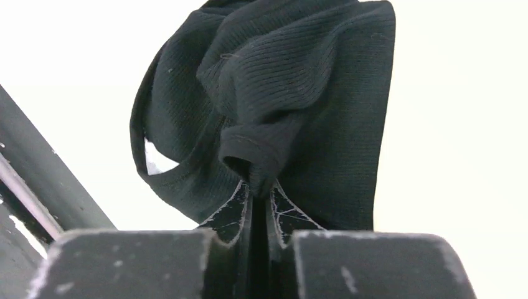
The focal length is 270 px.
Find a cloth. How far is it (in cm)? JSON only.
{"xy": [259, 109], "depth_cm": 12.1}
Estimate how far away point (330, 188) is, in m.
0.15
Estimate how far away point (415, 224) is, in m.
0.15
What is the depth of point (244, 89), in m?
0.12
